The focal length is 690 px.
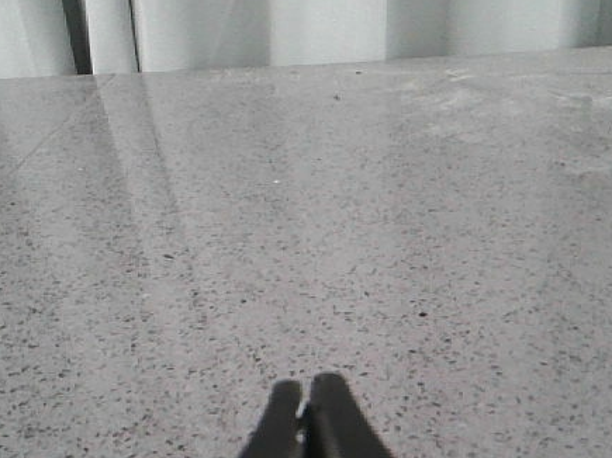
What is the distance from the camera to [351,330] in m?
0.275

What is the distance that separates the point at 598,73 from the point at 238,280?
1.329 feet

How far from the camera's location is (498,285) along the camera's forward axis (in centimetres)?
29.8

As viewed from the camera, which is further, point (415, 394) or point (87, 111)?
point (87, 111)

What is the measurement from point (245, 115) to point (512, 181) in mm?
234

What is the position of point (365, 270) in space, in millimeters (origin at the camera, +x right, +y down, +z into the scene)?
(27, 19, 318)

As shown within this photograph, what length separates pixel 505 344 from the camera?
26.0cm

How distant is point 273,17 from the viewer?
658mm

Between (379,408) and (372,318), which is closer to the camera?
(379,408)

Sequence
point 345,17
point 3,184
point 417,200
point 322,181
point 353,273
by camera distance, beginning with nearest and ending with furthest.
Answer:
point 353,273 < point 417,200 < point 322,181 < point 3,184 < point 345,17

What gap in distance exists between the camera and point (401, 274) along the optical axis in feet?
1.021

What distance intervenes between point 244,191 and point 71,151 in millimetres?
164

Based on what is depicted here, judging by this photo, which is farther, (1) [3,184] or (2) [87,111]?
(2) [87,111]

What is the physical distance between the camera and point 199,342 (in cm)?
27.7

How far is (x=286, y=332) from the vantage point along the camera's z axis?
279mm

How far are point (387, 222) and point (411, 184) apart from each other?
0.050 meters

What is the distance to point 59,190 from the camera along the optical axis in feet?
1.436

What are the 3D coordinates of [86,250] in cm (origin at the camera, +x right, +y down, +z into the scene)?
(-11.3, 1.1, 35.8)

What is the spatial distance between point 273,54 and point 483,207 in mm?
370

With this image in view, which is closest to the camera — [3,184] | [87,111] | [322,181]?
[322,181]

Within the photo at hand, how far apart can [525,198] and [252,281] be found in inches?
6.33

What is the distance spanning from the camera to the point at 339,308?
0.290 metres

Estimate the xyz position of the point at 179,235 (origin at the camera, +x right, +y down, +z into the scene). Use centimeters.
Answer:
(-6.7, 0.3, 36.6)
